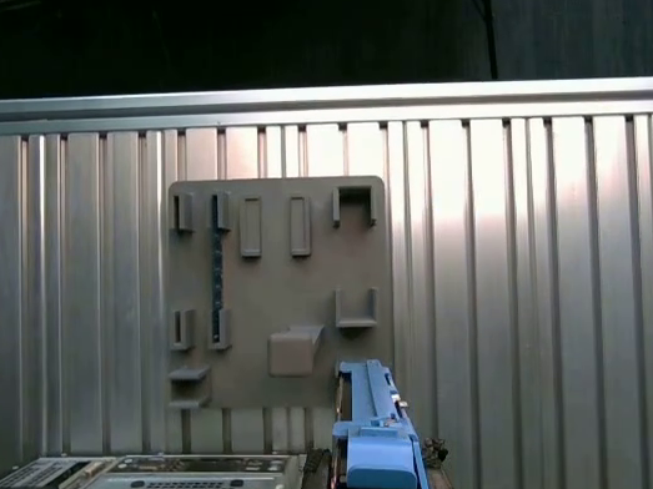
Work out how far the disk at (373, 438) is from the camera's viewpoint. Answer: Roughly 133 millimetres.
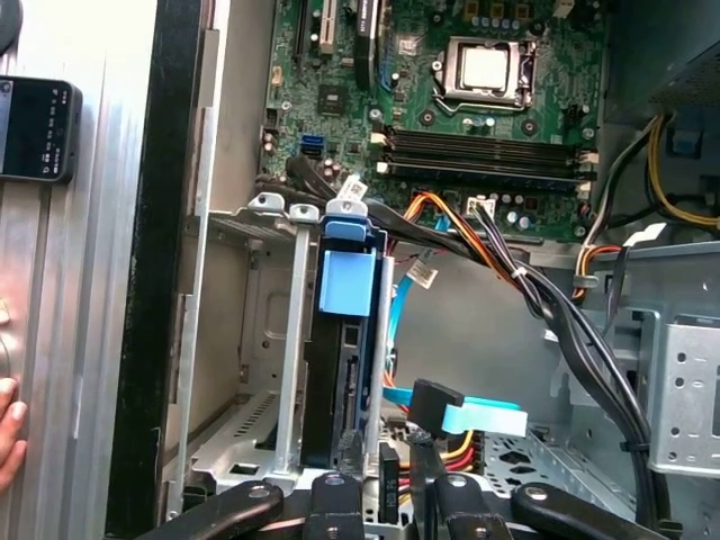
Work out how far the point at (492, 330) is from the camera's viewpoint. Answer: Roughly 342 millimetres.
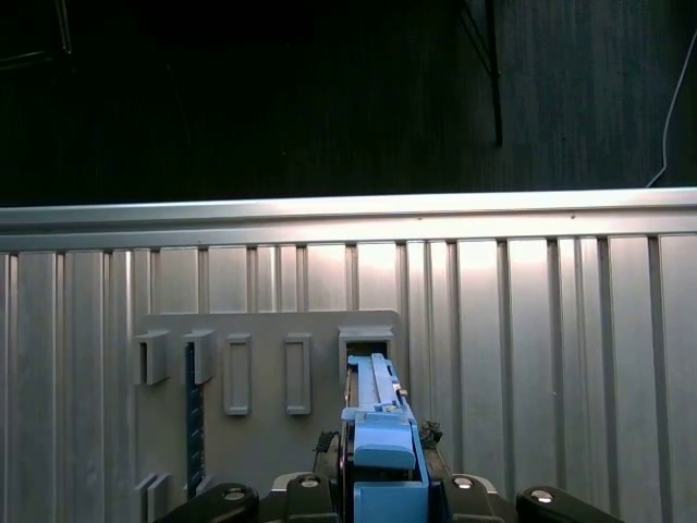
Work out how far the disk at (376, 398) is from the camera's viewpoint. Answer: Roughly 184 millimetres.
